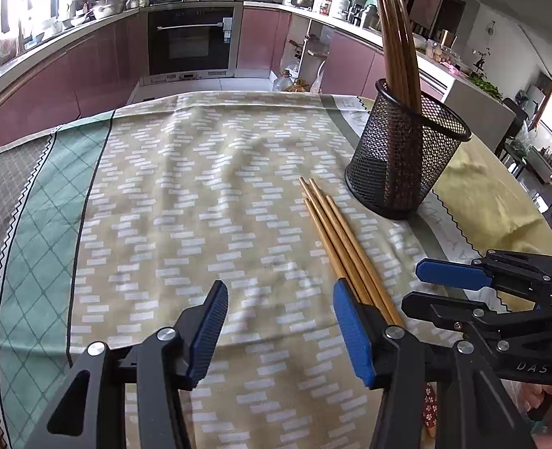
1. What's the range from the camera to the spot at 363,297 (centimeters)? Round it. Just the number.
15
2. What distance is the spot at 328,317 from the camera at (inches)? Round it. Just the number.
6
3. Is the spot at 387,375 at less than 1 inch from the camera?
No.
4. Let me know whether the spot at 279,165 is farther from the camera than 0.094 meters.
Yes.
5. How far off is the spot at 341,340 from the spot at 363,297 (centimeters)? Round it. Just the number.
3
